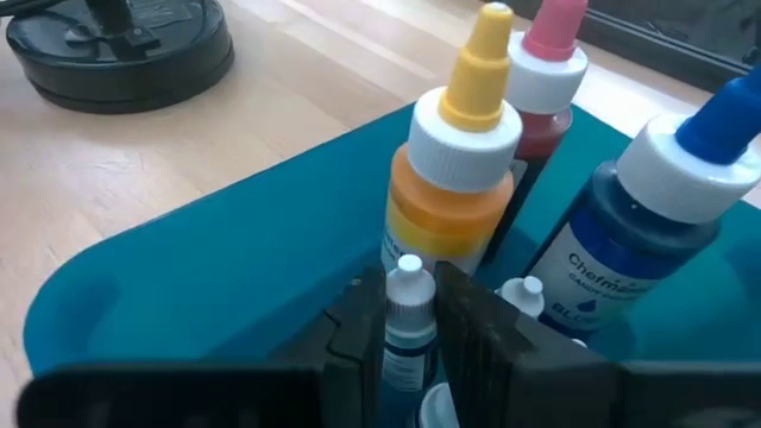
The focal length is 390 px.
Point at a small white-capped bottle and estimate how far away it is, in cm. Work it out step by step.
Location: (519, 290)
Endpoints: (509, 280), (544, 305)
Size in the image = √((544 - 509)² + (305 - 280)²) = 43 px
Real size ≈ 1.2 cm
Depth = focal length · real size / size in the image = 390 · 1.2 / 43 = 10.9 cm
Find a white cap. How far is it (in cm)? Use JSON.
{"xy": [685, 188], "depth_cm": 8.8}
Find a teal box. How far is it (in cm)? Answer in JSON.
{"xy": [287, 250], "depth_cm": 17.9}
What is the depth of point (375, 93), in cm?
26.7
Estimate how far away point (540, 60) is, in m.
0.11
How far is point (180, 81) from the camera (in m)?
0.23
